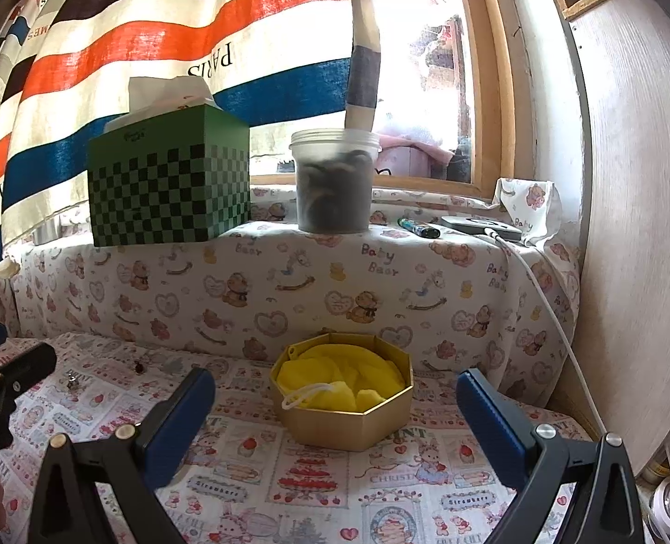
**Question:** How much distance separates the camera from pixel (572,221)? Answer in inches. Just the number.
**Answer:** 10.0

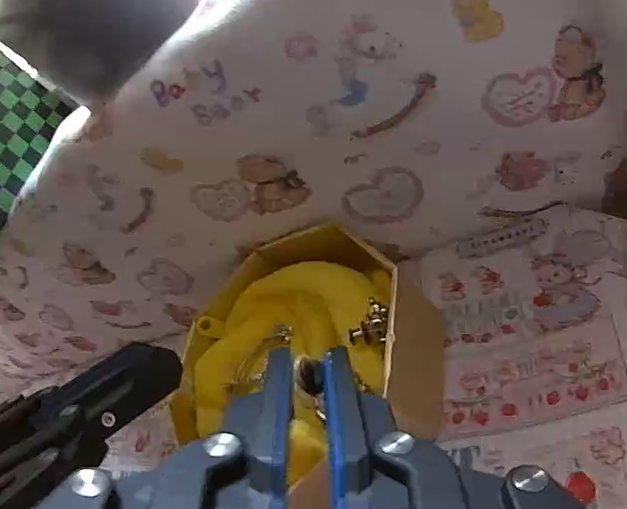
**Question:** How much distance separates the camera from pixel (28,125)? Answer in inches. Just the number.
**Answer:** 9.3

